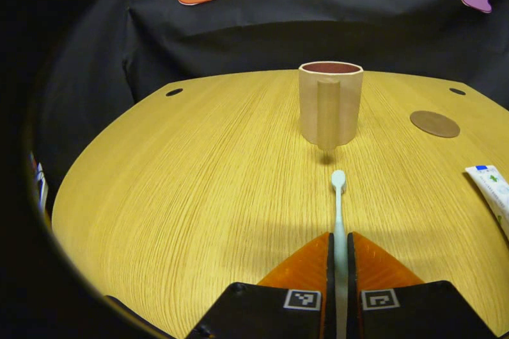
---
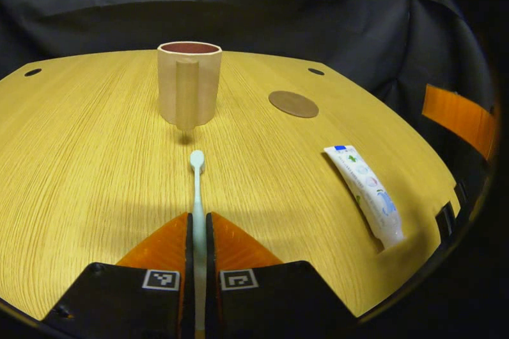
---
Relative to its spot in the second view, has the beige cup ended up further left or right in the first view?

right

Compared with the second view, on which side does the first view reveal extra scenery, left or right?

left

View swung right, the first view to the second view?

yes

